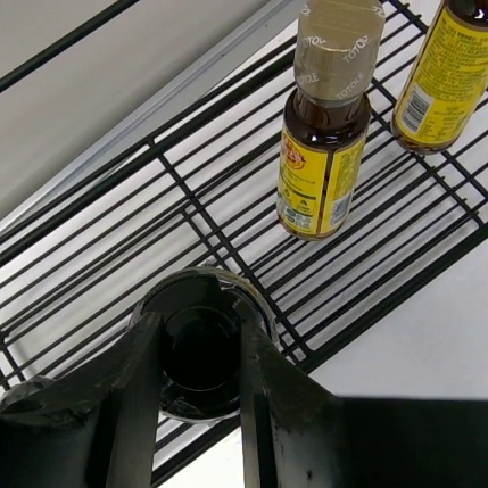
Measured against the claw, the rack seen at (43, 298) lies left.
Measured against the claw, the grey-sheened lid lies right.
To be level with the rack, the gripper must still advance 7.2 in.
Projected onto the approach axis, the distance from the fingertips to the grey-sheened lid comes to 2.8 in.
